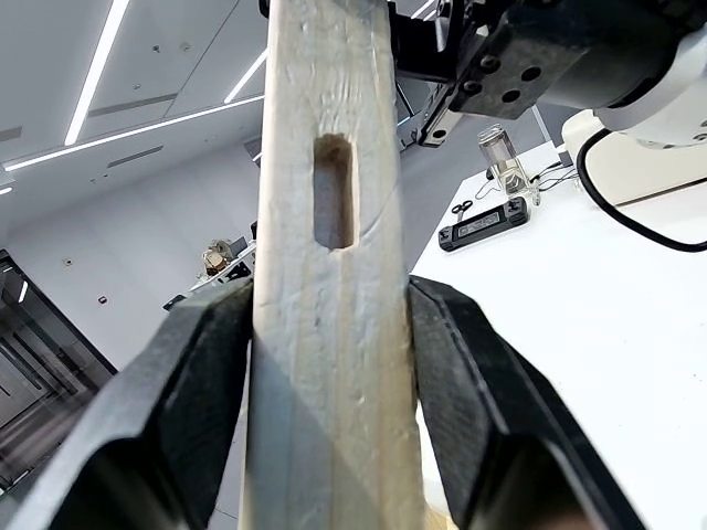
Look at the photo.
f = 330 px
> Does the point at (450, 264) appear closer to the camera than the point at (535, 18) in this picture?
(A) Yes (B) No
(B) No
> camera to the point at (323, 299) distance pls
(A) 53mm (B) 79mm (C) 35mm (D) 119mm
(B) 79mm
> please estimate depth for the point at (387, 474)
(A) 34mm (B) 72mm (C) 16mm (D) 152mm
(B) 72mm
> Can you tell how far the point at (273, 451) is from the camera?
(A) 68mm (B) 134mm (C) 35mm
(A) 68mm
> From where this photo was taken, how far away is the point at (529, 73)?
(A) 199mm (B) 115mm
(B) 115mm
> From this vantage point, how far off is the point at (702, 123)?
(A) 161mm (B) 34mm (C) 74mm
(A) 161mm
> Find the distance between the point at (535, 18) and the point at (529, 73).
19mm
